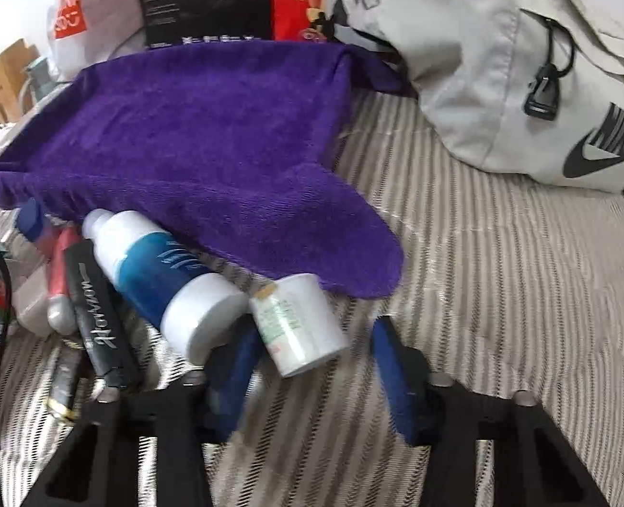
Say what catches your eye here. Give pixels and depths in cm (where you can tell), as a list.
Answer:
- blue-and-white bottle (167, 275): 10.0 cm
- grey bag (526, 74): 11.5 cm
- black cable (6, 284)
- black tube (96, 309): 10.6 cm
- small white bottle (296, 324): 9.9 cm

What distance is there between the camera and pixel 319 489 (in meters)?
0.09

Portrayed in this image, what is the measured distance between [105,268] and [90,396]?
64 mm

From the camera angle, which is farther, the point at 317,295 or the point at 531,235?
the point at 531,235

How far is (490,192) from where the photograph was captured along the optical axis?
175 mm

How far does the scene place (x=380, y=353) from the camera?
10.2cm

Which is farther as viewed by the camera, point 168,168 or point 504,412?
point 168,168

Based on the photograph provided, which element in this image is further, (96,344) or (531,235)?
(531,235)

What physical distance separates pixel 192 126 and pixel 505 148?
22.6 centimetres

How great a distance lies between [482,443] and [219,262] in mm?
152

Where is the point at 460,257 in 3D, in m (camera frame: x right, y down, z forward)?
(0.081, 0.003, 0.147)

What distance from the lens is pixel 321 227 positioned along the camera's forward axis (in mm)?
119

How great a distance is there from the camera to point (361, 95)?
23.6 centimetres

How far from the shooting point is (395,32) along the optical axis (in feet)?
0.49

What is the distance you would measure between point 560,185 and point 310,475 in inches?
10.36

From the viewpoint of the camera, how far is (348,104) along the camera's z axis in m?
0.19

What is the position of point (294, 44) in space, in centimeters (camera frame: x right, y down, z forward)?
(-1.7, -19.3, 22.3)

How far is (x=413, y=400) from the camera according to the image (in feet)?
0.23
